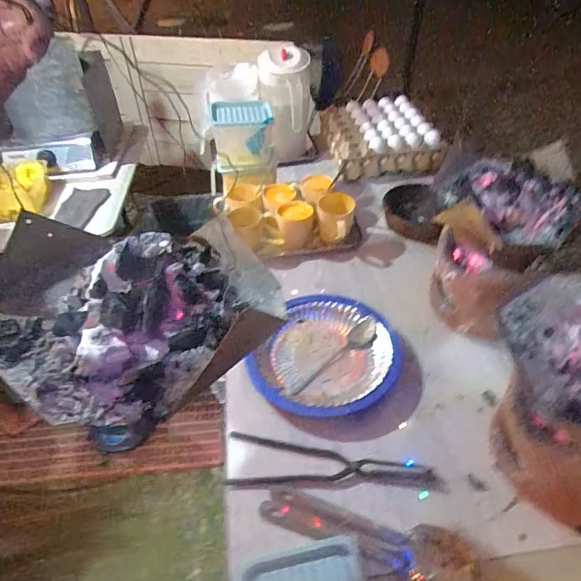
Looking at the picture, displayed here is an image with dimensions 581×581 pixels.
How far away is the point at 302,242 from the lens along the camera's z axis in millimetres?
991

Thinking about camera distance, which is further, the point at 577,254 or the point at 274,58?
the point at 274,58

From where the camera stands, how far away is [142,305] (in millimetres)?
413

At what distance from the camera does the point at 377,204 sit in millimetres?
1058

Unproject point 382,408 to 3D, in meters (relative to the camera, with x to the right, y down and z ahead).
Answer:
(0.141, 0.181, 0.662)

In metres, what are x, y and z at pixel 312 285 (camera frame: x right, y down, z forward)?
(0.048, -0.010, 0.936)

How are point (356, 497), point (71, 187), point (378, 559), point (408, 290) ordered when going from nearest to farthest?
1. point (378, 559)
2. point (356, 497)
3. point (408, 290)
4. point (71, 187)

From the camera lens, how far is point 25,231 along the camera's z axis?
476 mm

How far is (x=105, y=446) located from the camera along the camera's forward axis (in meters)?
1.432

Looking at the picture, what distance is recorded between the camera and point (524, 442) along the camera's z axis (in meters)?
0.539

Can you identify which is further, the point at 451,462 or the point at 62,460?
the point at 62,460

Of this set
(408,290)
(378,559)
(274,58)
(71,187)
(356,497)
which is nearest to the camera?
(378,559)

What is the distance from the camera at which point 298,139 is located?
4.367 feet

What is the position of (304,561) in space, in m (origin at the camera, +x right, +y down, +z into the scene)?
(0.017, 0.332, 0.528)

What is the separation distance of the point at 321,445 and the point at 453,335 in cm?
31.0

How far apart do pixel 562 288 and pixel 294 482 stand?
43.5 cm

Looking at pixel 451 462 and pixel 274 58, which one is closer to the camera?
pixel 451 462

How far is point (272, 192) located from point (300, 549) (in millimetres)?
722

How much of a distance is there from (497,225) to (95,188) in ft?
3.783

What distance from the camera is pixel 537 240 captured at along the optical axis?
0.593m

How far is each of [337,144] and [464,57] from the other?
0.371 metres

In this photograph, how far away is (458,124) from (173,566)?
4.705ft

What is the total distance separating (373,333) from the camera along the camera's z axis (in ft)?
2.514
